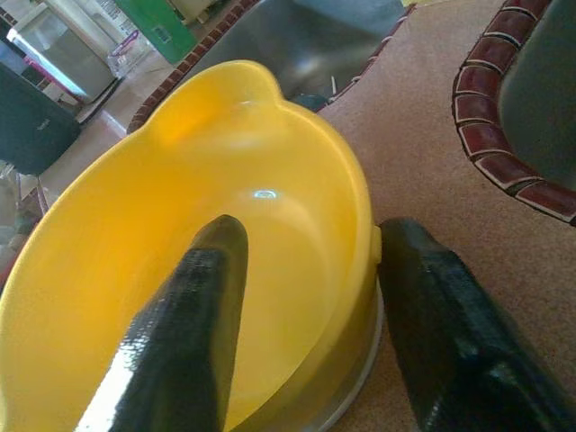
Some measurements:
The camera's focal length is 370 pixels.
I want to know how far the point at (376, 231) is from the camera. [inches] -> 3.4 inches
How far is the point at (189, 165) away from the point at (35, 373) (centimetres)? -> 9.7 centimetres
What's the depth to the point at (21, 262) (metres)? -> 0.143 metres
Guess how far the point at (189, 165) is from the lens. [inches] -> 6.5 inches
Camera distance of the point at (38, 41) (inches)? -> 30.6 inches
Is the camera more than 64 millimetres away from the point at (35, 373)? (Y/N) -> Y
